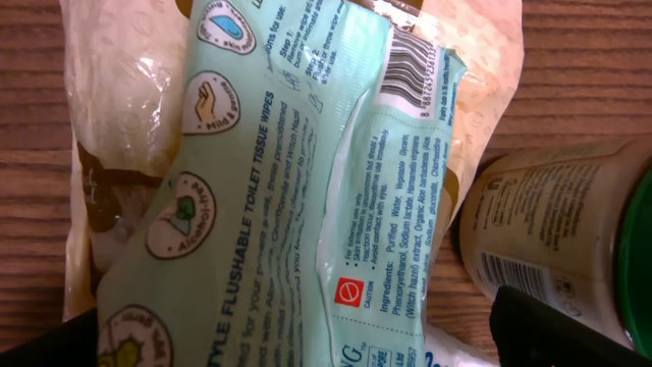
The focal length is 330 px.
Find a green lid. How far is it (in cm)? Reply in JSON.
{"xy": [635, 255], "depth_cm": 7.2}
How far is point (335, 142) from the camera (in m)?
0.101
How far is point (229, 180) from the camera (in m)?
0.067
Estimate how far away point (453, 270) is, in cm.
13.5
